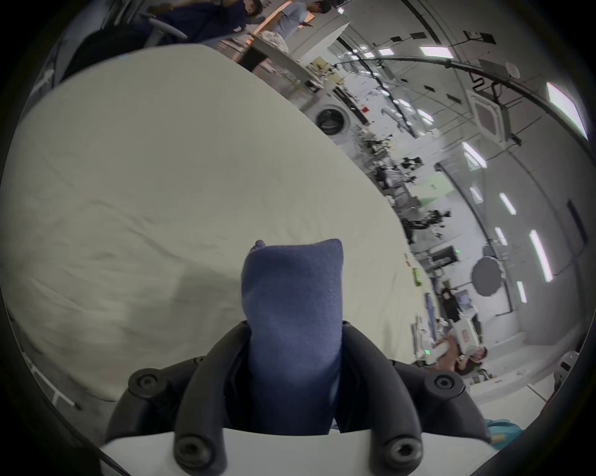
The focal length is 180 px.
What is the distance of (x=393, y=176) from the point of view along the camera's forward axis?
4715 mm

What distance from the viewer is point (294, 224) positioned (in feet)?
1.27

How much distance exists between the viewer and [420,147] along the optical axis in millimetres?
5266

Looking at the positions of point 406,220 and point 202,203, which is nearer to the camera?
point 202,203

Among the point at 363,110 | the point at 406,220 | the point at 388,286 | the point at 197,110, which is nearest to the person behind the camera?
the point at 197,110

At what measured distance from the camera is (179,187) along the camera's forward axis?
0.23 meters

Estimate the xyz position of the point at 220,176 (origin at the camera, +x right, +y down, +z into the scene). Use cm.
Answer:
(-14.4, -11.4, 29.1)

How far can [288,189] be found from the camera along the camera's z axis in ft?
1.40

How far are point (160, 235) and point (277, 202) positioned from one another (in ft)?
0.80

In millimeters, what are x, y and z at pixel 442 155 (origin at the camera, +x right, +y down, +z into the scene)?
(5983, -3434, 5131)

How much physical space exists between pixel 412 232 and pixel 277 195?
15.345ft

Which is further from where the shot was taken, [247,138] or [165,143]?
[247,138]

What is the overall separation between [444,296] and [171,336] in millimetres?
4073

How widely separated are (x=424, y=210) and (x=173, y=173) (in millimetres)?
6045

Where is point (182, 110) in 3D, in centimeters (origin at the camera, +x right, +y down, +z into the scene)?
(-26.0, -28.8, 26.8)

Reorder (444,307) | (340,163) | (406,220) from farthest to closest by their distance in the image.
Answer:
1. (406,220)
2. (444,307)
3. (340,163)

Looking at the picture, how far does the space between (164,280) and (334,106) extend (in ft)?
7.10

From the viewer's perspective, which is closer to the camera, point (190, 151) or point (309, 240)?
point (190, 151)

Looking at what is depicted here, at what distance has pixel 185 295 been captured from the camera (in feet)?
0.60

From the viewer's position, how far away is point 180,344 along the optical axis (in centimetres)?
15.3

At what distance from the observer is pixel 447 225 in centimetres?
372.1

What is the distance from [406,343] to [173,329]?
2.816 ft

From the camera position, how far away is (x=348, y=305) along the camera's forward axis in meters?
0.41
